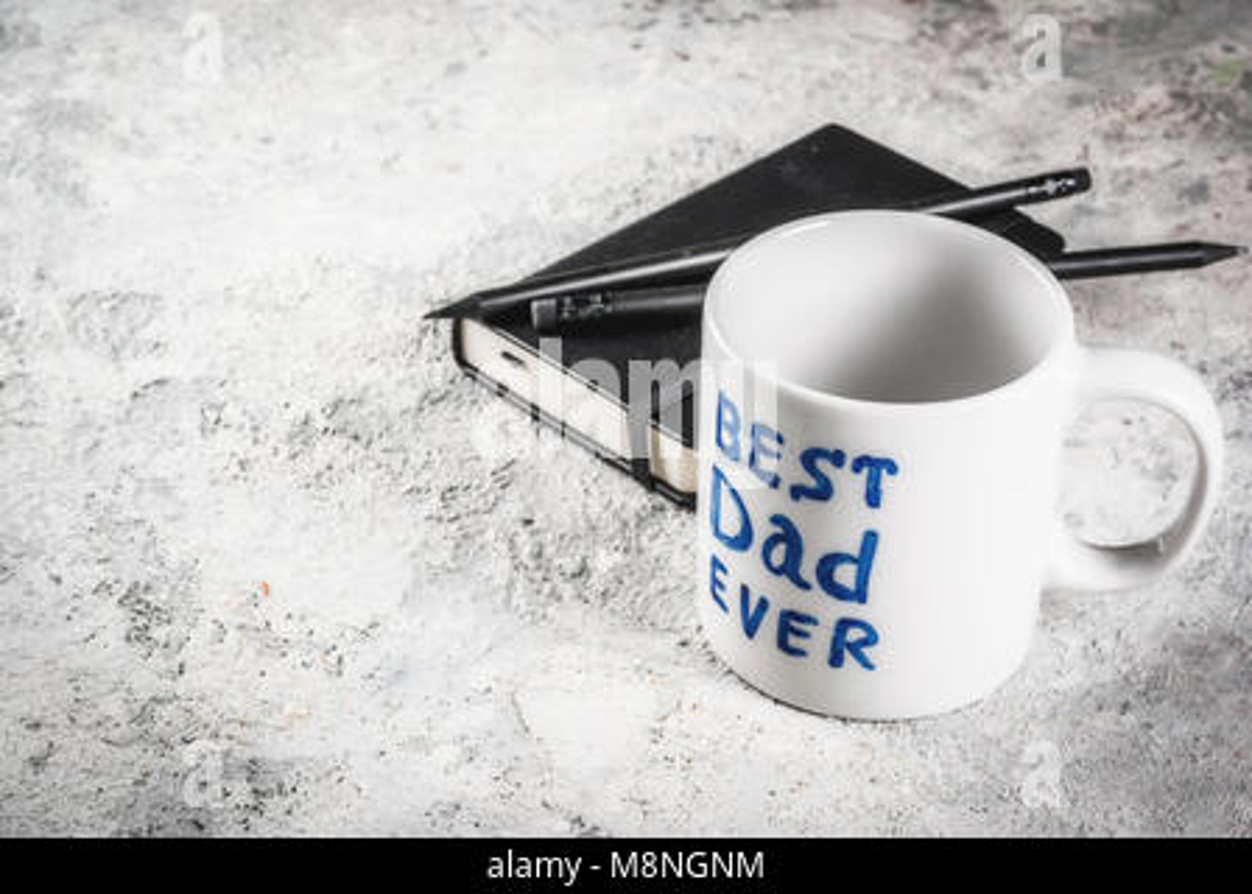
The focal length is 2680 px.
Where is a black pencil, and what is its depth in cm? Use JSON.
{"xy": [694, 294], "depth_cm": 67.0}
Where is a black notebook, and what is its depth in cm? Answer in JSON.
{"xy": [694, 222], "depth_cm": 72.3}
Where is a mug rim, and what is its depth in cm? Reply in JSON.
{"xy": [884, 403], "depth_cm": 55.3}
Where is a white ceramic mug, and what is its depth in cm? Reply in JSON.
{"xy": [904, 459], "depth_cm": 53.9}
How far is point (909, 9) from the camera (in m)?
0.893
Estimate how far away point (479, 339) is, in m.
0.682
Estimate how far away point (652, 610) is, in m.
0.624
